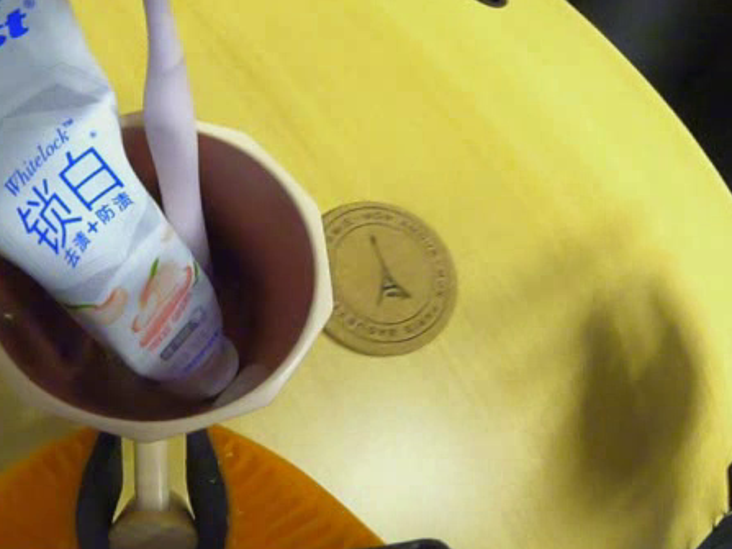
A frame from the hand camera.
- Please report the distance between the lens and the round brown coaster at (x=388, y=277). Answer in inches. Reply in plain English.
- The distance from the camera to the round brown coaster at (x=388, y=277) is 10.3 inches.
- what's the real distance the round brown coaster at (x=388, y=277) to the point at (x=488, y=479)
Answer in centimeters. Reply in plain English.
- A straight line from the round brown coaster at (x=388, y=277) to the point at (x=488, y=479) would be 13.3 centimeters long.
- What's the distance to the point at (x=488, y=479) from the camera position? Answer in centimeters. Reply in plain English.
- The z-distance from the camera to the point at (x=488, y=479) is 25.3 centimeters.
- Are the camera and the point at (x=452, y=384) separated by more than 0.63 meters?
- no
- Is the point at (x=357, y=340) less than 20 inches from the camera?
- yes
